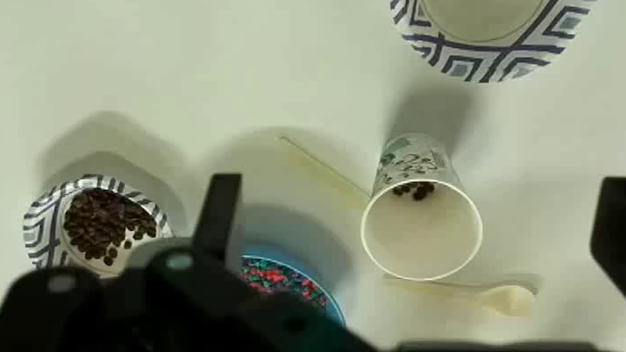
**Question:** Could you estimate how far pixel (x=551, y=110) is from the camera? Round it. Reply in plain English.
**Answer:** Roughly 22in from the viewpoint.

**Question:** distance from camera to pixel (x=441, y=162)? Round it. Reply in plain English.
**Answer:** 21in.

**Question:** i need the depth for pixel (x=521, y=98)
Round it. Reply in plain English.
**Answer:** 22in or so.

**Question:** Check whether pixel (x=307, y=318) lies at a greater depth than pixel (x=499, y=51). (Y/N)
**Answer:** N

